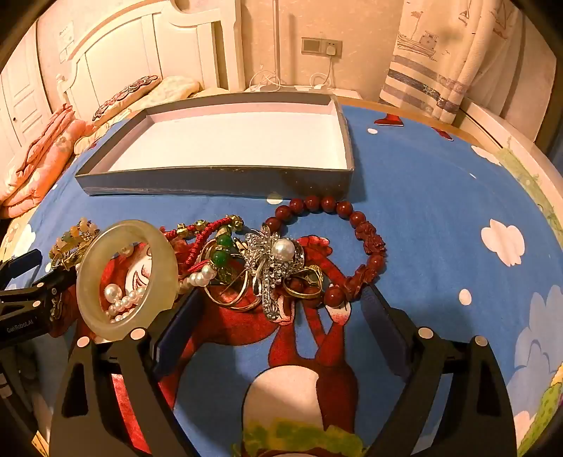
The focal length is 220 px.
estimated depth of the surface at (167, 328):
71 millimetres
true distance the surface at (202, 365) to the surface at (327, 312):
74 millimetres
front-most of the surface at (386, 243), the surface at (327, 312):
the surface at (327, 312)
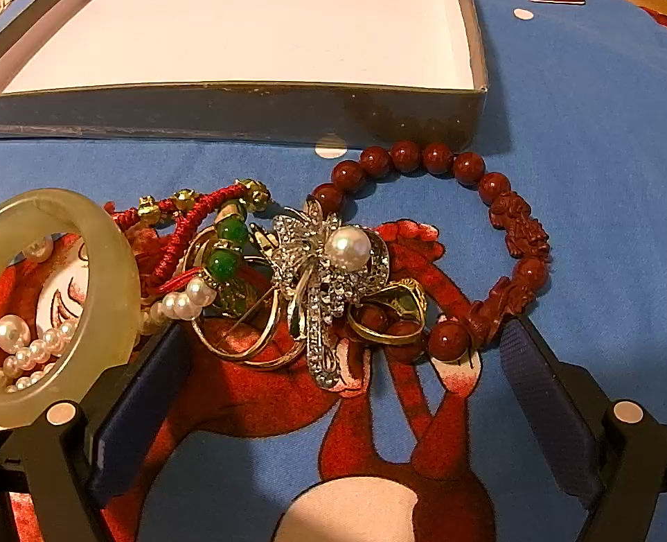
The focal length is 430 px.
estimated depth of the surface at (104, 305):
98 millimetres
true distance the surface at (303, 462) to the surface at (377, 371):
33 millimetres
